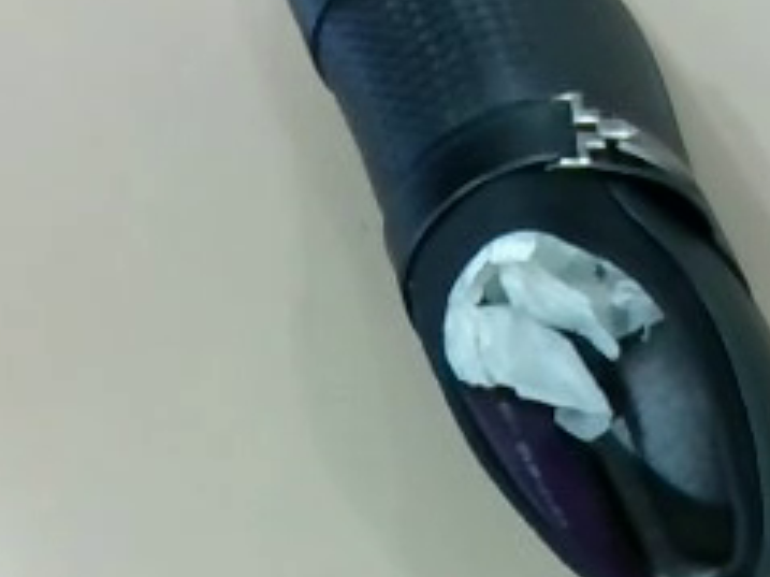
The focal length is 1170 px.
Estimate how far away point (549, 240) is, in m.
0.27
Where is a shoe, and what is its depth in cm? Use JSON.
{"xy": [571, 130], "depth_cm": 28.0}
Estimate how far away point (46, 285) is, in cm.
45.0
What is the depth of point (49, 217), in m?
0.44
